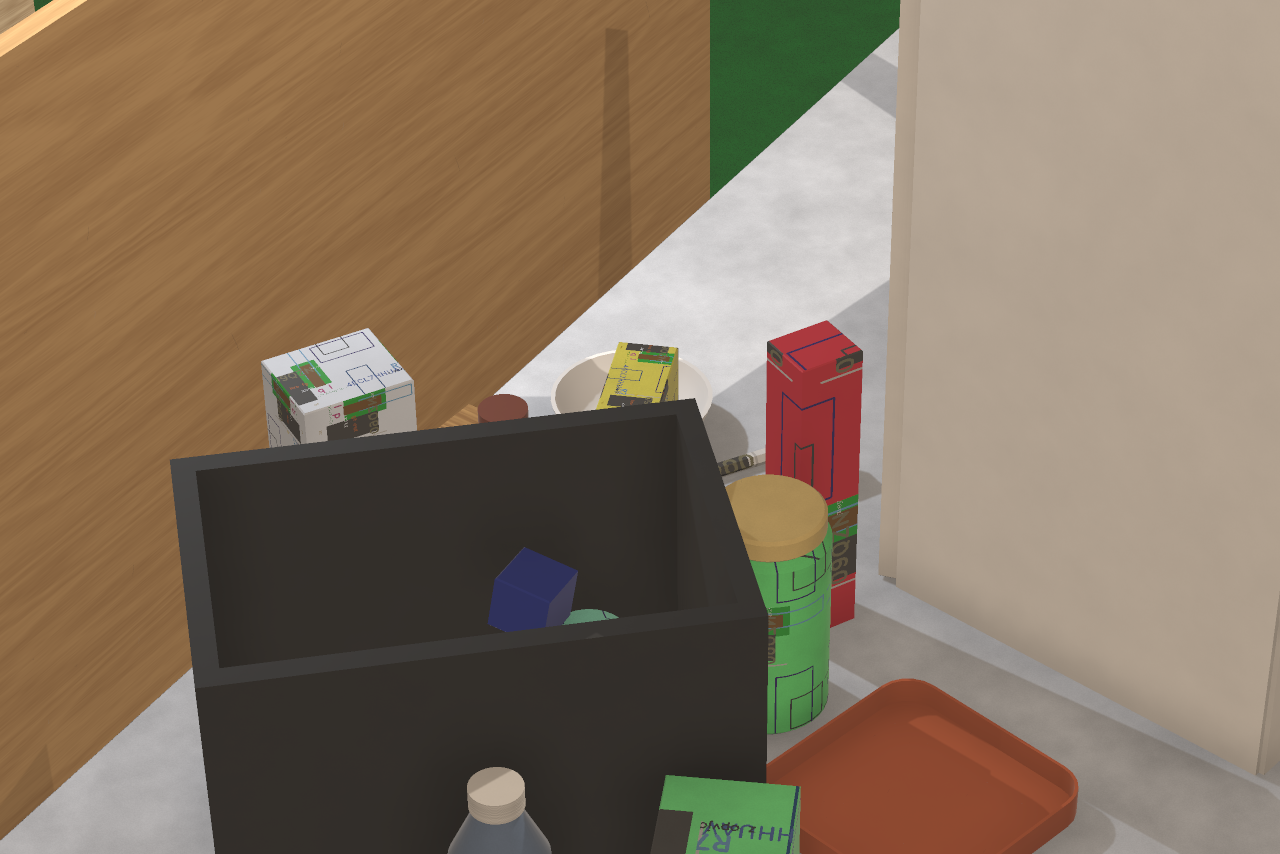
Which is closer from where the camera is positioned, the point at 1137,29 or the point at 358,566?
the point at 1137,29

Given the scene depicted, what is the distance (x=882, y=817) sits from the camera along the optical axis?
6.231 feet

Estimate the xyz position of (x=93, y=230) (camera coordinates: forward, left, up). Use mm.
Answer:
(2310, 387, 139)

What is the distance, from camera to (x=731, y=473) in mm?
2171

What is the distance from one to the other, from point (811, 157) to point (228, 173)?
44.4 cm

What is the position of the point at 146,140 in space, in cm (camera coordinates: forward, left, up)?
(233.2, 35.3, 20.5)

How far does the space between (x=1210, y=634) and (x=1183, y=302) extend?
21.9cm

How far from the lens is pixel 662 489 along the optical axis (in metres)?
1.89

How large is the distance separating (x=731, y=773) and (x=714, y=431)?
0.48 m

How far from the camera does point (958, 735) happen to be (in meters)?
1.96

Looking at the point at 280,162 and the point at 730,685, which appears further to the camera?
the point at 280,162

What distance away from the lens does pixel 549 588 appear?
1838 millimetres

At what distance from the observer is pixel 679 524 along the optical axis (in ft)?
6.21

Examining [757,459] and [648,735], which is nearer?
[648,735]

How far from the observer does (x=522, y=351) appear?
2919 mm

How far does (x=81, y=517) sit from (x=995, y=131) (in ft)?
2.85

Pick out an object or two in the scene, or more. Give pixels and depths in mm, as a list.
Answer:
- tray [923, 780]: 1924 mm

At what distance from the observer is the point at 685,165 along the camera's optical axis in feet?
10.13
